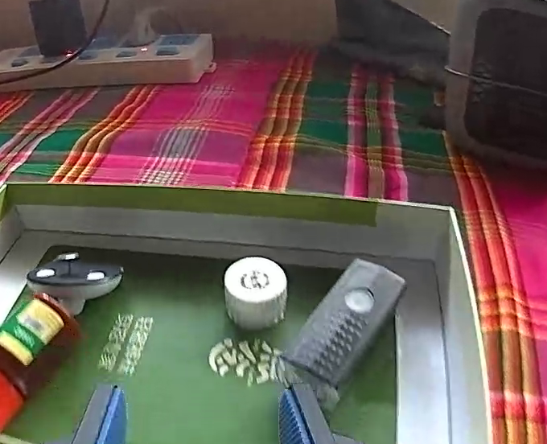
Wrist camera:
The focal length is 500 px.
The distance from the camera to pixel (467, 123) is 32.3 centimeters.
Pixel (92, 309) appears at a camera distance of 22.2 centimeters.
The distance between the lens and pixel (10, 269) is 24.3 centimeters.
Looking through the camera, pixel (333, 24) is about 48.7 centimeters away.
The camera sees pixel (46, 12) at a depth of 42.3 centimeters.
